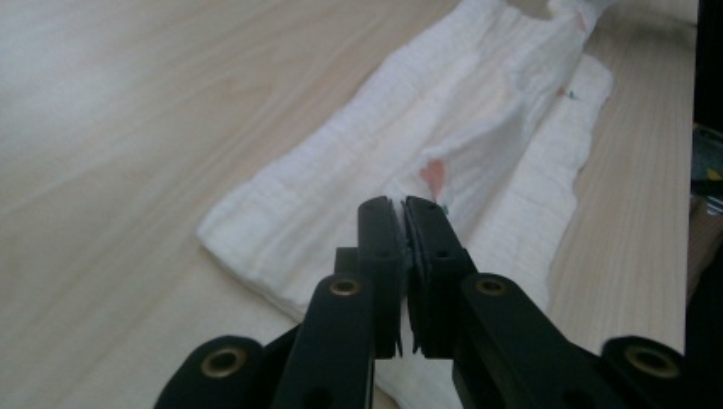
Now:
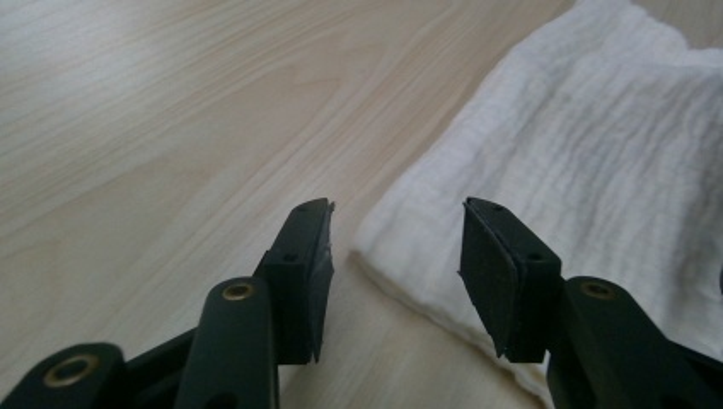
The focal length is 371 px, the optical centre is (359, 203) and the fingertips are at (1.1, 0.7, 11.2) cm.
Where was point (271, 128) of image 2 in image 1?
[210, 131]
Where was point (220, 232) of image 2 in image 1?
[162, 219]
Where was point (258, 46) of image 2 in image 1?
[199, 64]
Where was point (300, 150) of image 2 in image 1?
[235, 148]
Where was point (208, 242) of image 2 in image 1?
[151, 228]
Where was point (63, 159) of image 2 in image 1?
[24, 170]
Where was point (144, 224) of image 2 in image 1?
[94, 217]
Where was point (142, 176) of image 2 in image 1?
[93, 178]
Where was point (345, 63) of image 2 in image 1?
[276, 73]
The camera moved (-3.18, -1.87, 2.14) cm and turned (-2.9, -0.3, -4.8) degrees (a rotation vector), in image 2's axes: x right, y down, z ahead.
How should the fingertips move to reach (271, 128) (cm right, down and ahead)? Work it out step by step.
In image 1: (210, 131)
Lens distortion: small
Without the rotation = (210, 131) rotated by (2.9, 0.3, 4.8) degrees = (218, 99)
Parallax in x = 218 - 271 = -53 px
Pixels from centre = 218 - 359 = -141 px
Depth = (focal length * move right - pixels from centre * move ahead) / parallax = (371 * (-3.18) - (-141) * 2.14) / (-53) = (-1179.78 - (-301.74)) / (-53) = -878.04 / (-53) = 16.6 cm
Right of the camera = (x - centre x) * depth / focal length = (271 - 359) * 16.6 / 371 = -3.9 cm
Down from the camera = (y - centre y) * depth / focal length = (128 - 203) * 16.6 / 371 = -3.4 cm
From the fingertips = (right, down, depth) - fingertips = (-3.9, -3.4, 16.6) - (1.1, 0.7, 11.2) = (-5.0, -4.1, 5.4) cm
Between the fingers? no
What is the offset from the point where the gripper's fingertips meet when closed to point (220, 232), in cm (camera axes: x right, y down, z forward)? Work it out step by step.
In image 1: (162, 219)
Lens distortion: small
Without the rotation = (162, 219) rotated by (2.9, 0.3, 4.8) degrees = (165, 184)
Parallax in x = 165 - 220 = -55 px
Pixels from centre = 165 - 359 = -194 px
Depth = (focal length * move right - pixels from centre * move ahead) / parallax = (371 * (-3.18) - (-194) * 2.14) / (-55) = (-1179.78 - (-415.16)) / (-55) = -764.62 / (-55) = 13.9 cm
Right of the camera = (x - centre x) * depth / focal length = (220 - 359) * 13.9 / 371 = -5.2 cm
Down from the camera = (y - centre y) * depth / focal length = (232 - 203) * 13.9 / 371 = 1.1 cm
From the fingertips = (right, down, depth) - fingertips = (-5.2, 1.1, 13.9) - (1.1, 0.7, 11.2) = (-6.3, 0.4, 2.7) cm
Between the fingers? no
